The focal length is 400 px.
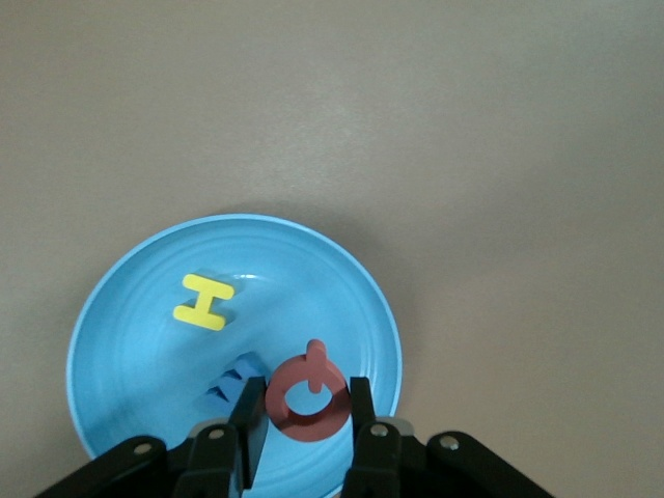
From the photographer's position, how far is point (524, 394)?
0.968 ft

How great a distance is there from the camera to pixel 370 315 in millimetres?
260

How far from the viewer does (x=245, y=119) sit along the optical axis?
9.89 inches

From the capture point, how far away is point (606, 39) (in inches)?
10.85

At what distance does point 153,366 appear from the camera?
25.3cm

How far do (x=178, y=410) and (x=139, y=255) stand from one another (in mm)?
105

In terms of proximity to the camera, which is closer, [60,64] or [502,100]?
[60,64]

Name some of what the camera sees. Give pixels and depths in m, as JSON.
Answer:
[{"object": "plate", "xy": [332, 291], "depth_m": 0.260}]

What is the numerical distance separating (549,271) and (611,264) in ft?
0.165

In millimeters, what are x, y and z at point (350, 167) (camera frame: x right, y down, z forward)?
(10, -54, 262)

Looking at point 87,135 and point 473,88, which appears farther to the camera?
point 473,88

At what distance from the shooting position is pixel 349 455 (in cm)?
26.3

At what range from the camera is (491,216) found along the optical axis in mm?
278

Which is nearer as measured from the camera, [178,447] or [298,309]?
[178,447]

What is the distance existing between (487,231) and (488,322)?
0.212 ft

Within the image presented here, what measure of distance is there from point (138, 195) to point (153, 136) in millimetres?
37

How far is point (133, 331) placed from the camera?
248 millimetres

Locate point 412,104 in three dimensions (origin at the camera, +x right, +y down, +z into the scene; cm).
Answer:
(5.2, -9.6, 26.3)
